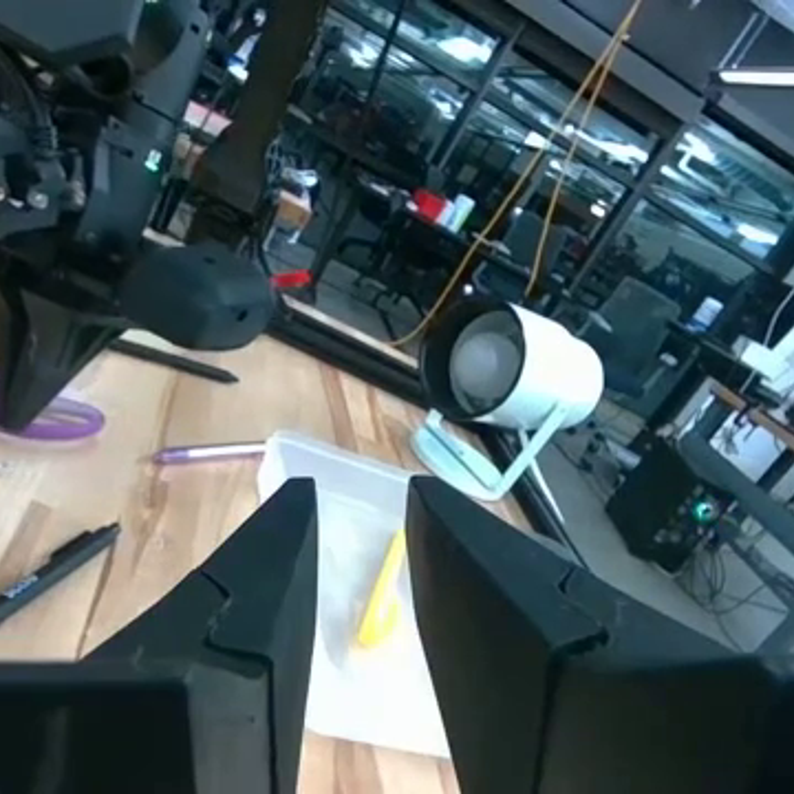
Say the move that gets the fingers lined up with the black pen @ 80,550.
4.7 inches left and 5.1 inches down, then it's aligned.

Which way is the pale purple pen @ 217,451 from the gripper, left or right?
From what I can see, left.

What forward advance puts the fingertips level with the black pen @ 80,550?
Still 7.5 inches.

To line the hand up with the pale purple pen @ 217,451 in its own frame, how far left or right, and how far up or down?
The alignment correction needed for the pale purple pen @ 217,451 in the gripper frame is 3.0 inches left and 5.9 inches down.

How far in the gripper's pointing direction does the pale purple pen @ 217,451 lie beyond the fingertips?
Estimated 13.6 inches.

